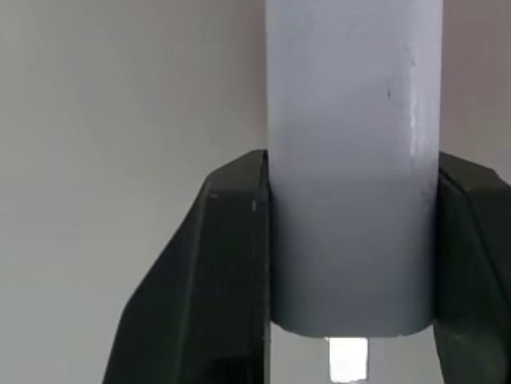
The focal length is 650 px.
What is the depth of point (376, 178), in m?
0.08
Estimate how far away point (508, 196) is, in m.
0.08
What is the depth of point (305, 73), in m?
0.08
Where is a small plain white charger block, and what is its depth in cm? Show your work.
Pixel: (353, 48)
Edge pixels: (269, 161), (437, 161)
Apparent size = 437 - 269 = 168 px
Physical size ~ 2.2 cm
Distance from the camera = focal length * physical size / apparent size = 650 * 2.2 / 168 = 8.5 cm
